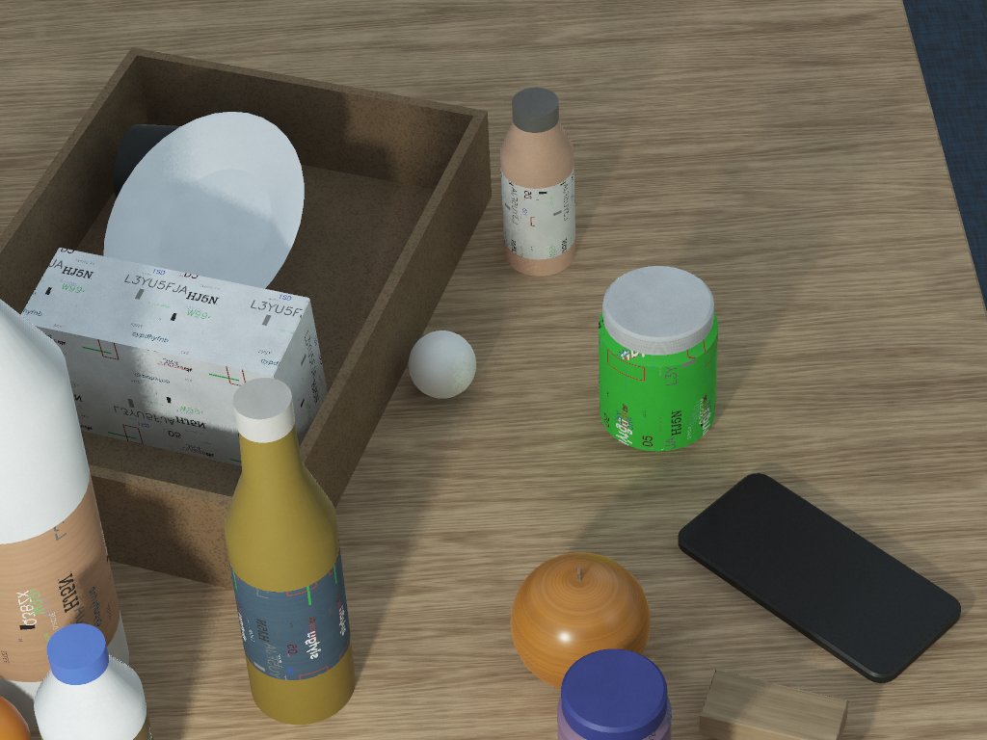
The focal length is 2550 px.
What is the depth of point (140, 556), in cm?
151.8
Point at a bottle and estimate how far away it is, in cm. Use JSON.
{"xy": [538, 186], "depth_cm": 164.1}
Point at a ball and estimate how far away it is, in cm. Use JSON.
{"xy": [441, 364], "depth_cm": 158.7}
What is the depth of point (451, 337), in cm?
159.7
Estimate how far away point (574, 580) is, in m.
1.410
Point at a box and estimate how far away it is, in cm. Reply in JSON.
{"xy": [173, 351], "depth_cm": 151.1}
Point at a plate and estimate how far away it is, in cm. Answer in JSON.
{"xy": [212, 201], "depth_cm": 165.7}
